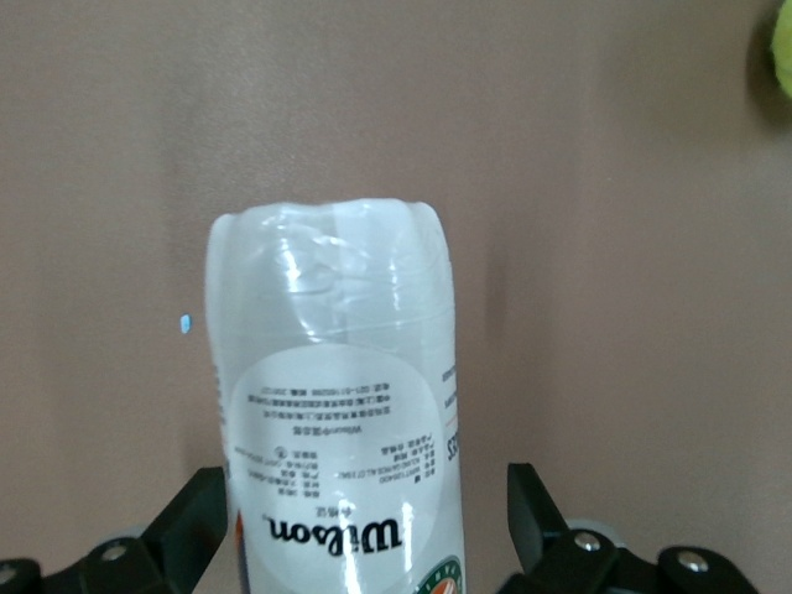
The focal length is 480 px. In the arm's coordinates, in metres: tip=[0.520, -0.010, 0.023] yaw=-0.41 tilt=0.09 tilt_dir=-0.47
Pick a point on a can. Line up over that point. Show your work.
Can: at (334, 422)
Spot straight below the gripper: (367, 473)
Offset right in the picture ≈ -0.009 m
Offset up in the picture ≈ 0.033 m
Picture right, in the arm's axes = (cos(yaw), sin(yaw)) = (cos(-0.41), sin(-0.41)) = (0.917, -0.399)
Picture up, in the arm's axes = (-sin(yaw), cos(yaw)) = (0.399, 0.917)
Move = offset right · picture right + offset up · picture up = -0.009 · (0.917, -0.399) + 0.033 · (0.399, 0.917) = (0.005, 0.034) m
Goal = tip + move = (0.520, -0.010) + (0.005, 0.034) = (0.525, 0.024) m
Length of the move = √(0.005² + 0.034²) = 0.034 m
Lined up to begin with (within 0.02 m)? 0.034 ≥ 0.02, so no
